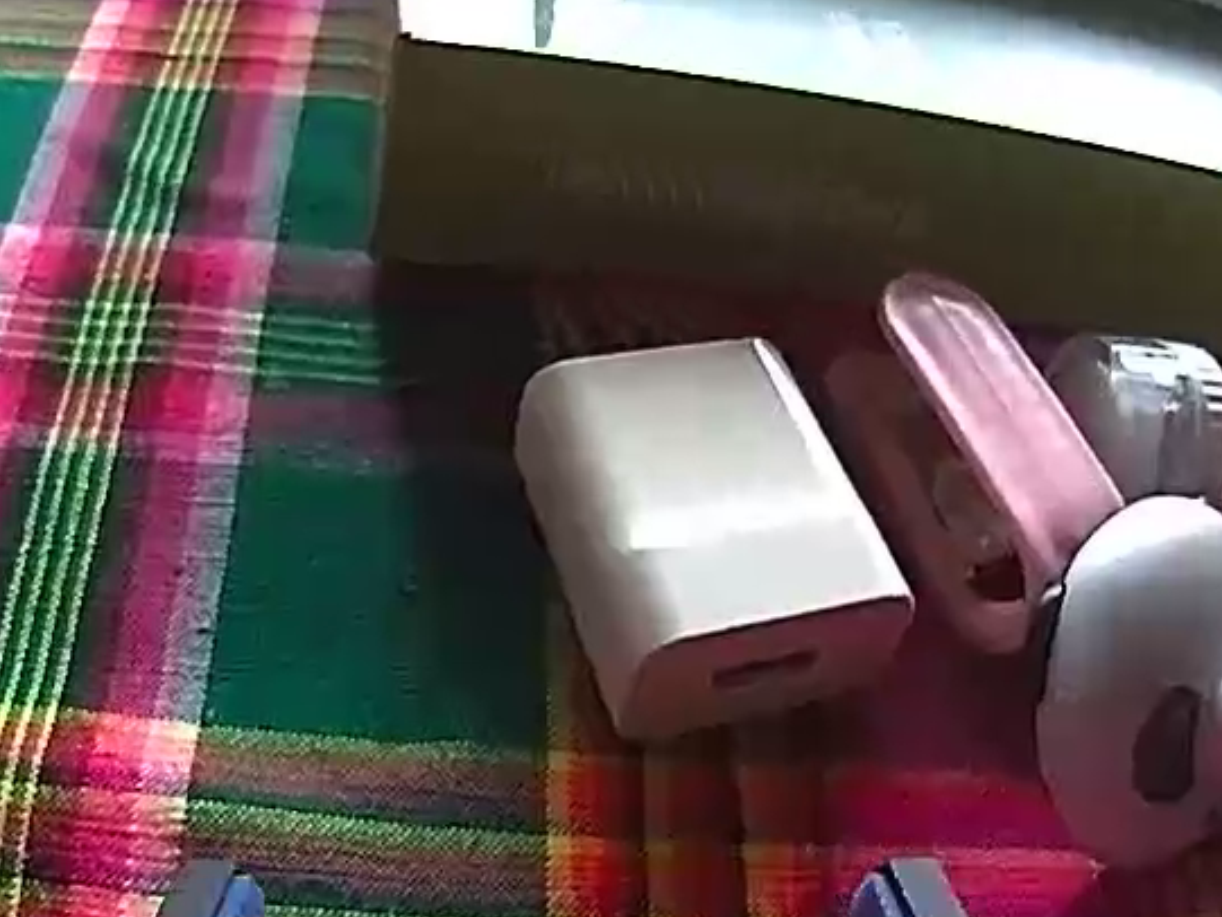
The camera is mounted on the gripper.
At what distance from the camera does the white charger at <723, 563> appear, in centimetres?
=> 14.3 centimetres
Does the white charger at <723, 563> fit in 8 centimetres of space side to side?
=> yes
